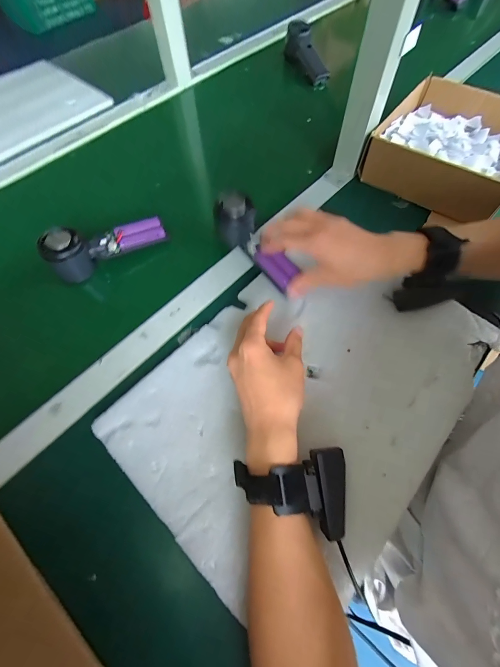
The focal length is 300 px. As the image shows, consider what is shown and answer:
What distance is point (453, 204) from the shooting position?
1.424ft

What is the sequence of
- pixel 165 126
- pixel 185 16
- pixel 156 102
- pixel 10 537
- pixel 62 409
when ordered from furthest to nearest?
pixel 185 16
pixel 165 126
pixel 156 102
pixel 62 409
pixel 10 537

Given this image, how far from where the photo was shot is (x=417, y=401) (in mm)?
318

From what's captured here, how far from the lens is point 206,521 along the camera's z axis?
0.912 feet

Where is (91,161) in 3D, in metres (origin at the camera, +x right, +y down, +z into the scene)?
(-0.355, -0.385, 0.669)

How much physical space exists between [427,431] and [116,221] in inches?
33.28

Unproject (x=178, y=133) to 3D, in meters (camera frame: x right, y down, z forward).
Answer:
(-0.172, -0.479, 0.716)

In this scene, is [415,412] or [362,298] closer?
[415,412]

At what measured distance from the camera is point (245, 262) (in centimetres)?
40.4

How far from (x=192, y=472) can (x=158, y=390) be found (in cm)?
9.3

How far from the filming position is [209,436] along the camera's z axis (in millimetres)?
311

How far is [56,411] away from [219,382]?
190 millimetres

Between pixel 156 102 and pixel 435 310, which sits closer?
pixel 435 310

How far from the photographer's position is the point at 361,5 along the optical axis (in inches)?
35.23

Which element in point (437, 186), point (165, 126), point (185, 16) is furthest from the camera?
point (185, 16)

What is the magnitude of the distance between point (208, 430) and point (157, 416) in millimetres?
57

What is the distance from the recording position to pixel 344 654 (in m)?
0.205

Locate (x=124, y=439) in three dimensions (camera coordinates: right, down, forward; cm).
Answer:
(-13.0, 11.0, 30.8)

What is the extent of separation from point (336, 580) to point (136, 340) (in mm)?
322

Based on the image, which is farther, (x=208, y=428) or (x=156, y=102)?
(x=156, y=102)

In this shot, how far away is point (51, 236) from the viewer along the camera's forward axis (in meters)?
0.376

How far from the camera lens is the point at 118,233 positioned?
16.51 inches

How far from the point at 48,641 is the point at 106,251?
0.400 metres
